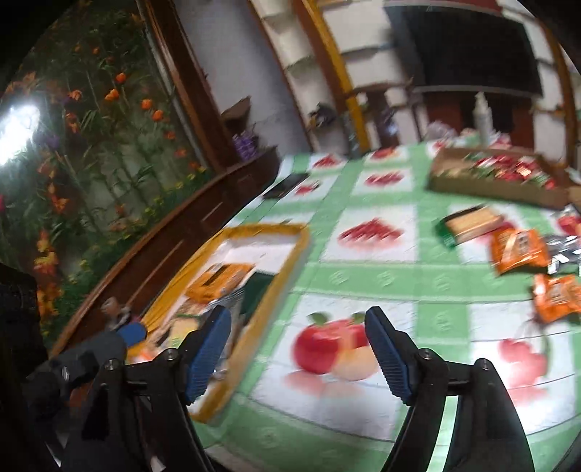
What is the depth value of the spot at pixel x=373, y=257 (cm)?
28.0

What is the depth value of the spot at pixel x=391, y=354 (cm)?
7.8

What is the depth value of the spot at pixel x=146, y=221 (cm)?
98.2

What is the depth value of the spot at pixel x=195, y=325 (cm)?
23.6

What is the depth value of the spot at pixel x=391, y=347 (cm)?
8.0

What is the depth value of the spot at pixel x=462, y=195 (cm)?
31.3

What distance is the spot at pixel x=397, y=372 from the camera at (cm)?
7.0

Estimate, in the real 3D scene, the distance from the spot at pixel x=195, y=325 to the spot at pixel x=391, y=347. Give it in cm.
22.8

